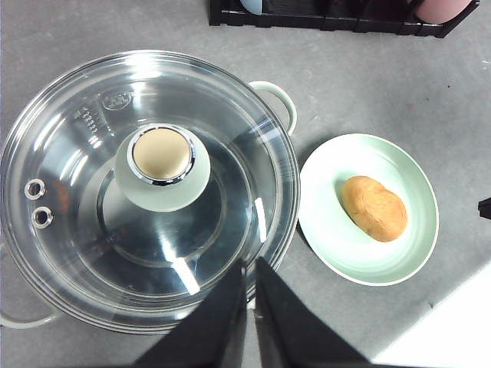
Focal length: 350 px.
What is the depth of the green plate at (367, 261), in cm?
48.5
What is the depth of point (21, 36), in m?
0.452
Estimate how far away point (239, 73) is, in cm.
50.4
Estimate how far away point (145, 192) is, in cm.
25.5
